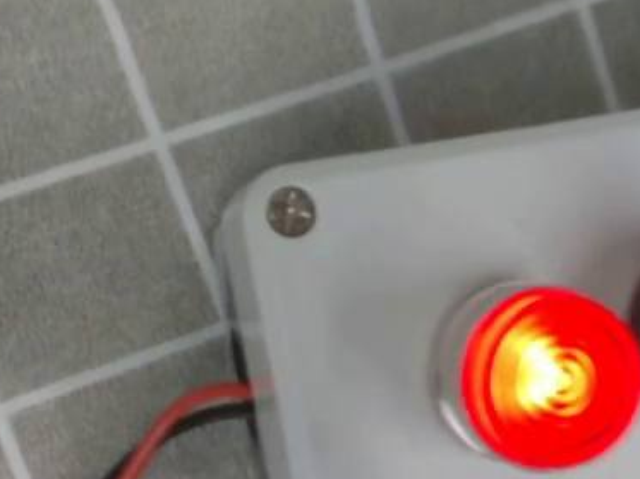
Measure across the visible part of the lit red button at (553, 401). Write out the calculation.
Actual size ≈ 2.4 cm
Opposite edges: (553, 287), (553, 467)
Size in pixels = 467 − 287 = 180 px
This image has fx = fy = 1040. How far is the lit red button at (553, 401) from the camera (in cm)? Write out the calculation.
Depth = focal length × actual size / size in pixels = 1040 × 2.4 / 180 = 13.9 cm
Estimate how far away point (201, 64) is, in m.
0.203
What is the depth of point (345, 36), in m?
0.209
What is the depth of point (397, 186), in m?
0.145
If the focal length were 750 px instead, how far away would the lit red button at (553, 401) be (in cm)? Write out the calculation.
Depth = focal length × actual size / size in pixels = 750 × 2.4 / 180 = 10.0 cm
